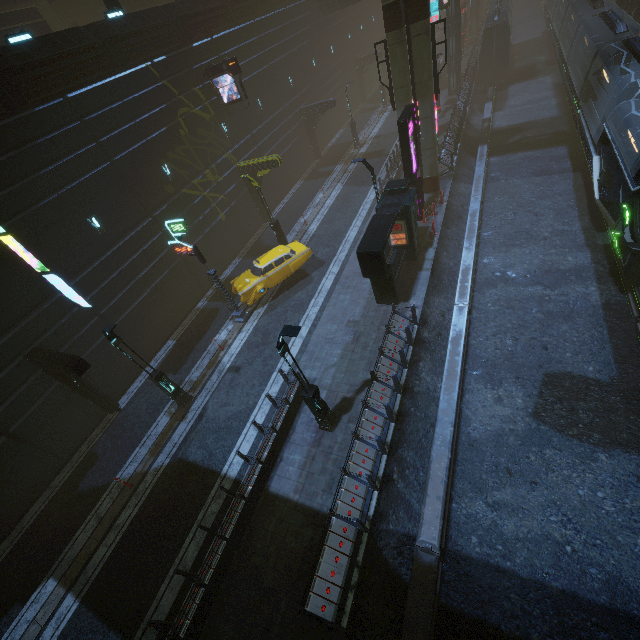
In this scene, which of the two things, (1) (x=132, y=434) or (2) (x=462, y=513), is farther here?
(1) (x=132, y=434)

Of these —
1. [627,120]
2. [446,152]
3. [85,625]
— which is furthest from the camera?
[446,152]

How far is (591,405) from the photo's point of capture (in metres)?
11.1

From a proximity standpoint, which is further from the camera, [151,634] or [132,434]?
[132,434]

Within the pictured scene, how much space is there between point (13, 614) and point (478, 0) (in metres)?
80.7

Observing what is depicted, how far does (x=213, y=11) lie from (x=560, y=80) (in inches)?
1275

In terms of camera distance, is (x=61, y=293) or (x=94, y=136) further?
(x=94, y=136)

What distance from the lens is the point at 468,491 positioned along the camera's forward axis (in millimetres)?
10523

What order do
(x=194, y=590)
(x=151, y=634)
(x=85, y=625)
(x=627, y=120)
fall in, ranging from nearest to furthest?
1. (x=194, y=590)
2. (x=151, y=634)
3. (x=85, y=625)
4. (x=627, y=120)

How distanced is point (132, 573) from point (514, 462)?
13.5m

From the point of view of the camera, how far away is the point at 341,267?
63.7ft

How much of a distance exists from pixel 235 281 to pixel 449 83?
109 ft

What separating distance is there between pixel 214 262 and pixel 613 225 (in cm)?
2238

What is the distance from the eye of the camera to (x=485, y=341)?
14.1 m

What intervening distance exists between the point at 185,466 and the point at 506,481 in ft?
39.3

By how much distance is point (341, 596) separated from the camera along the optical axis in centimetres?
870

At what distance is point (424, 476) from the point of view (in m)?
11.2

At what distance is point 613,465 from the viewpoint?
32.2 feet

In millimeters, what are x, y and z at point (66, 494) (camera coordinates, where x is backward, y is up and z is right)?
(-14133, -7707, -11196)

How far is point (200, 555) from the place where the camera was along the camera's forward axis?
10.7m

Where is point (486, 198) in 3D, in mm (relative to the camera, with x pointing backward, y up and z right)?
(-21578, 8193, 11227)

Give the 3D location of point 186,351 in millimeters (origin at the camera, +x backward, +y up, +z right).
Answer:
(-18484, -1820, -7711)

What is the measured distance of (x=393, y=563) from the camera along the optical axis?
9.63 meters
